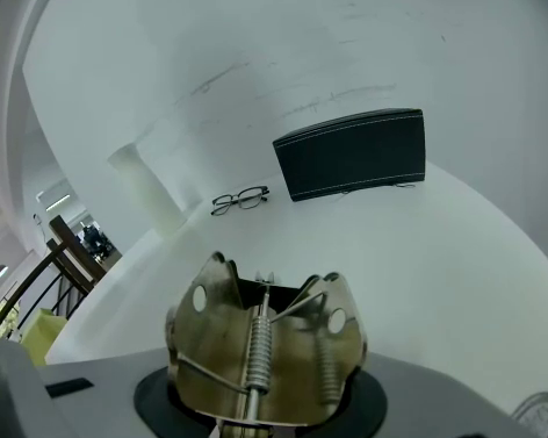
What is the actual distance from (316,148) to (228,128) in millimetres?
296

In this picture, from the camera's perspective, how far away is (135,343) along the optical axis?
0.13 metres

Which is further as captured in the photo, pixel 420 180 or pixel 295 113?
pixel 295 113

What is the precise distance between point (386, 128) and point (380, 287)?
0.621ft

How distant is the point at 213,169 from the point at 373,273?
0.48 m

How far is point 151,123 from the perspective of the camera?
0.44m

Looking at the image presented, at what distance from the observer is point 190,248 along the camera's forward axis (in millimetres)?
281

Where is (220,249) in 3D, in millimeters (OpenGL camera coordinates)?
(-77, -42, -241)

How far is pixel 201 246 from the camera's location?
0.888ft

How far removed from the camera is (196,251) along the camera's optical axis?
0.857 feet

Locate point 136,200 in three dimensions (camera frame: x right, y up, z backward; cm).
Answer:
(-31.5, 5.3, -34.2)

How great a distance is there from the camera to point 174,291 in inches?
7.57

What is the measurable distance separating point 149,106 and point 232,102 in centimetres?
26.9

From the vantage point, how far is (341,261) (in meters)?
0.15

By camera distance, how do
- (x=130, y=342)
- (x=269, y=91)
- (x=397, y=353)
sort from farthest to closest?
(x=269, y=91)
(x=130, y=342)
(x=397, y=353)

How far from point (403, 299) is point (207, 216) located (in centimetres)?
38.4

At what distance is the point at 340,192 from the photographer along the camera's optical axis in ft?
0.83

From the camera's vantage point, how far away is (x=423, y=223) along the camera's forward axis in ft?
0.49

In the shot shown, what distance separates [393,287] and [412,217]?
9.4 centimetres

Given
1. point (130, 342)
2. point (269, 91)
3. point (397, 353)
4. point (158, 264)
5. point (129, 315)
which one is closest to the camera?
point (397, 353)

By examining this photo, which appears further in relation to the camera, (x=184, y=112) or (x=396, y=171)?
(x=184, y=112)

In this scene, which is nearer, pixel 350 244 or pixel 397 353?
pixel 397 353

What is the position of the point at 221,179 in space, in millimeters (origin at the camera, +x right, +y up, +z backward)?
(-151, 117, -496)
